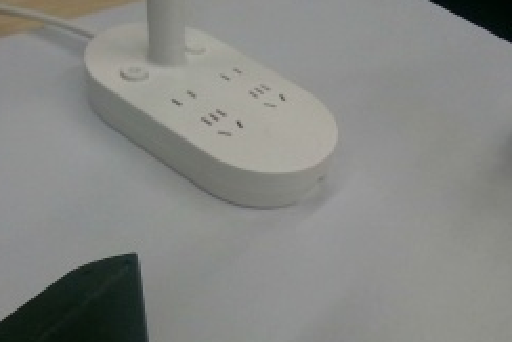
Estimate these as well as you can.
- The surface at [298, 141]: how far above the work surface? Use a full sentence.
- Relative to the work surface, the height of the surface at [298, 141] is 3.1cm.
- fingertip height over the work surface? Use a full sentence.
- To bring its tips level with the work surface, the hand must descend 11.9cm.
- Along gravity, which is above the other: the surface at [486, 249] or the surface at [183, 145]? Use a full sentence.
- The one that's higher is the surface at [183, 145].
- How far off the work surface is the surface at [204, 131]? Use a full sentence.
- Relative to the work surface, the height of the surface at [204, 131] is 3.1cm.
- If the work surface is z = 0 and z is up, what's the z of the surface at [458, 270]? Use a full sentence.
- The surface at [458, 270] is 0.0cm above the work surface.
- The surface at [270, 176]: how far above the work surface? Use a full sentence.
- The surface at [270, 176] is 2.8cm above the work surface.
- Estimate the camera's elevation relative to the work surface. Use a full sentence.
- The lens's height over the work surface is 20.7cm.
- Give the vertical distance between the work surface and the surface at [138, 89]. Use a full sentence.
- Measured up from the work surface, the surface at [138, 89] is at 3.0cm.
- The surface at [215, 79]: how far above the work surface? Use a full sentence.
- The surface at [215, 79] is 3.1cm above the work surface.
